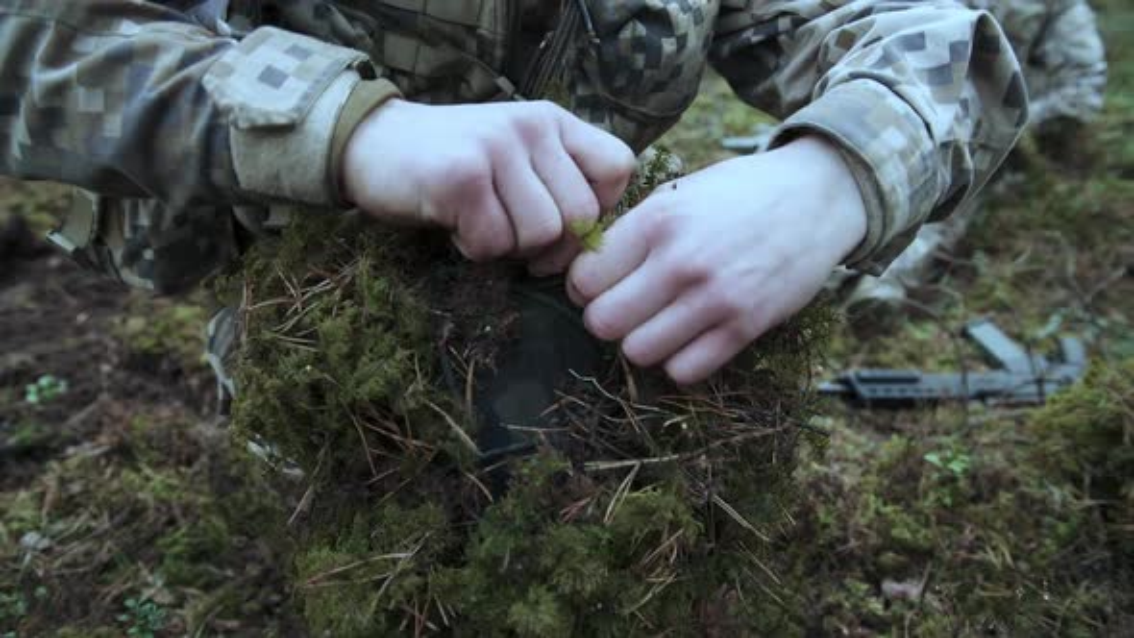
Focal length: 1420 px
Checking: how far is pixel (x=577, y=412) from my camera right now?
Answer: ~74.3 centimetres
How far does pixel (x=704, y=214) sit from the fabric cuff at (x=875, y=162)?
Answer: ~9.9 centimetres
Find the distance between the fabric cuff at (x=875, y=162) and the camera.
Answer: ~72.9 centimetres
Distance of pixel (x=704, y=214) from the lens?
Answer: ~70.2 centimetres
